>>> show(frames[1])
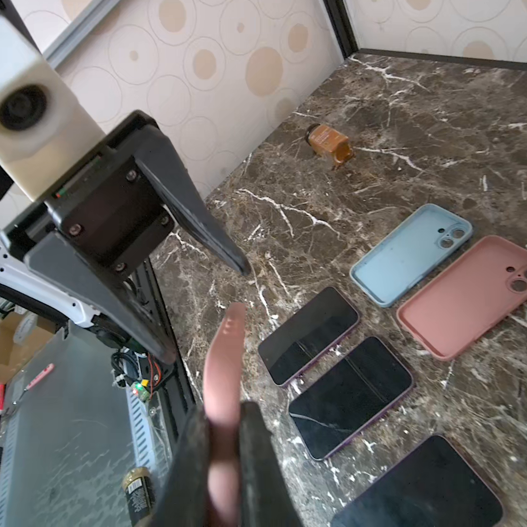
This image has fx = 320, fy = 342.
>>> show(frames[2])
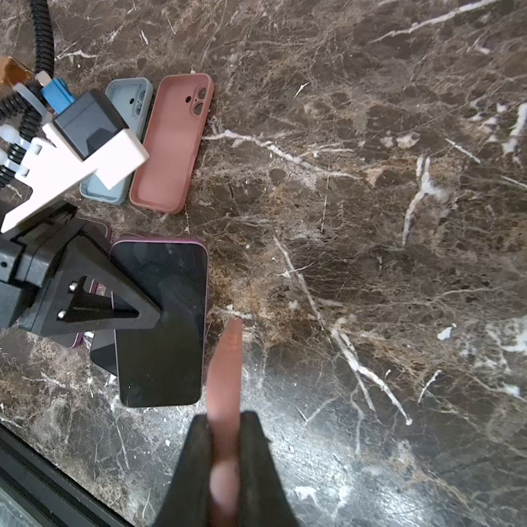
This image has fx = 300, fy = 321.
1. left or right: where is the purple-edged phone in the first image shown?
right
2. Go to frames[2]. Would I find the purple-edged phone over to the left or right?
left
